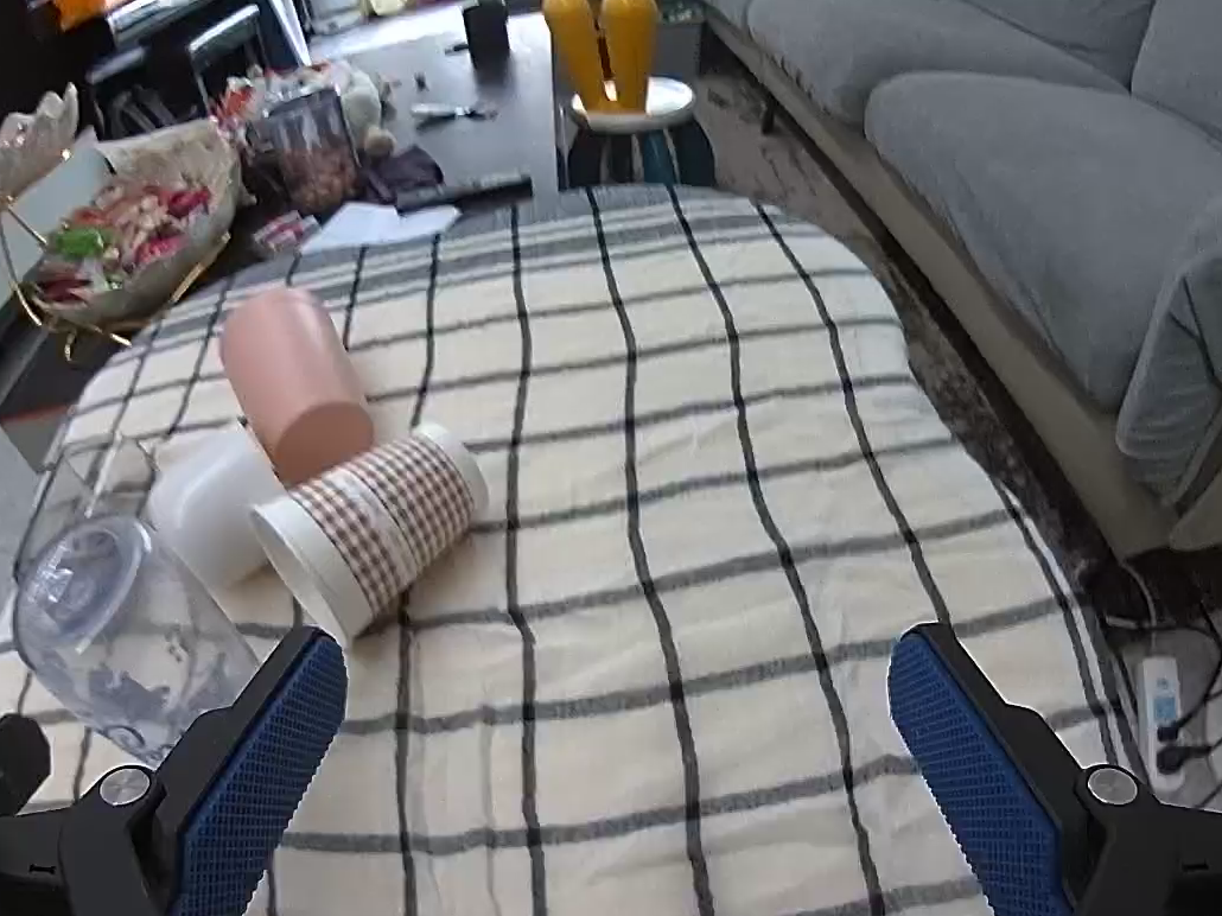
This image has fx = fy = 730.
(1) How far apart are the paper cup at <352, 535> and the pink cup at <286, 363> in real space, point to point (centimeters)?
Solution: Approximately 12.8cm.
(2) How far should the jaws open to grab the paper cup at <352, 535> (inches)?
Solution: Approximately 2.2in.
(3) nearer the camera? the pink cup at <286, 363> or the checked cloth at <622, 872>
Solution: The checked cloth.
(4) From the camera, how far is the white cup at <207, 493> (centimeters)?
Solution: Approximately 29.6cm.
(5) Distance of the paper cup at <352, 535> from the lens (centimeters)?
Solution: Approximately 27.4cm.
